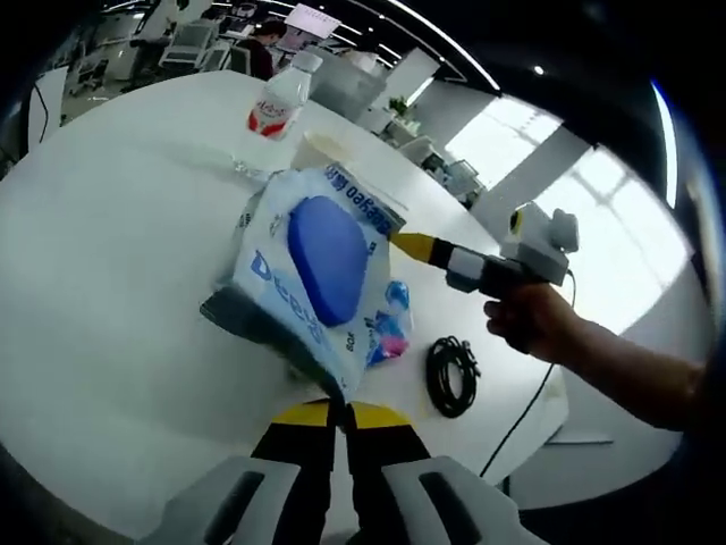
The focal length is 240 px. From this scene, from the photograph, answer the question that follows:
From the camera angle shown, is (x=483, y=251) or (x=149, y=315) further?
(x=483, y=251)

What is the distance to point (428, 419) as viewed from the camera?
21.0 centimetres

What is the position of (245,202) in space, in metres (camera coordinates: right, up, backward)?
(-0.120, 0.093, -0.235)

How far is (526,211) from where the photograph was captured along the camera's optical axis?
0.186 metres

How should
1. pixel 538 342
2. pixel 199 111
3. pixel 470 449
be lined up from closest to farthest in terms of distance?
pixel 538 342, pixel 470 449, pixel 199 111

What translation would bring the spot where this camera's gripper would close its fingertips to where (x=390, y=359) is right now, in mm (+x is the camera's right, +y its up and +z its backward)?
(38, -20, -102)

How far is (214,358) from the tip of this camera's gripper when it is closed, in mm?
99

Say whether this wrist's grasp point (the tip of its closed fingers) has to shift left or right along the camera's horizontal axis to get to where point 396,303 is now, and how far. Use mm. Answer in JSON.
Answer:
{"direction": "right", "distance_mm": 45}

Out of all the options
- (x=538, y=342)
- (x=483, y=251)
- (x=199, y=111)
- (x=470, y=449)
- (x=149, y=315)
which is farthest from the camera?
(x=483, y=251)

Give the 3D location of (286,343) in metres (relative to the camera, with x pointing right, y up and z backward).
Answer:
(-0.025, -0.020, -0.083)

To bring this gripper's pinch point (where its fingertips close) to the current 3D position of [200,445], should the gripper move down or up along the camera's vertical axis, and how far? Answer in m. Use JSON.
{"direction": "down", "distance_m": 0.053}

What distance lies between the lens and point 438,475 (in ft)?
0.166

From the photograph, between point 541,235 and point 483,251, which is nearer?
point 541,235

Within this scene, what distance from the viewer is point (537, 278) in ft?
0.602

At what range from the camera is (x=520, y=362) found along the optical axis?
412 millimetres

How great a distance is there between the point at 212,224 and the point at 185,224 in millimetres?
29

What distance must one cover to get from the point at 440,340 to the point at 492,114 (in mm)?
4170

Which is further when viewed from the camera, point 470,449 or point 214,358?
point 470,449

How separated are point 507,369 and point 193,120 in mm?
705

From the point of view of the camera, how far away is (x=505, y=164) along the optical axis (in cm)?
245.6

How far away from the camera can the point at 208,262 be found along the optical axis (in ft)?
0.586

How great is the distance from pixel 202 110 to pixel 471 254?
49.7 centimetres

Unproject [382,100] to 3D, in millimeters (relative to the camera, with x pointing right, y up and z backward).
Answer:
(370, 2398, -2407)

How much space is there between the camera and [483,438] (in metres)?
0.243

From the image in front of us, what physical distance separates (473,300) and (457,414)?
21.9cm

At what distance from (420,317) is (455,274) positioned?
3.79 inches

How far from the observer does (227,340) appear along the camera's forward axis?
15.7cm
